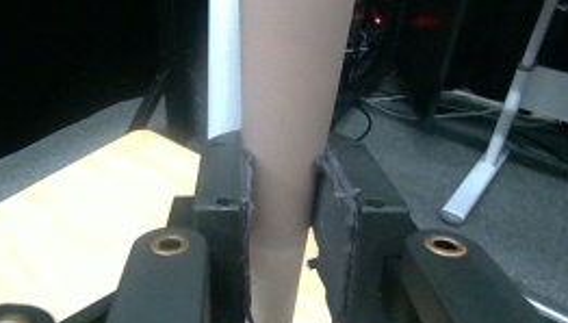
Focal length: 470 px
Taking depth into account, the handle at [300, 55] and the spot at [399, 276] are 38 mm apart.
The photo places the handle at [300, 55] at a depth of 76 mm.
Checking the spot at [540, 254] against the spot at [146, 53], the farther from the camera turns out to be the spot at [146, 53].
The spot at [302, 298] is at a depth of 470 mm.
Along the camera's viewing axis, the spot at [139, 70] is 1957 mm out.
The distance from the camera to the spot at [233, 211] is 74 mm.
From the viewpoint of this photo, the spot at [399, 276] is 75 mm away.
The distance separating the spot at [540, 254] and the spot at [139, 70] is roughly 1592 mm.
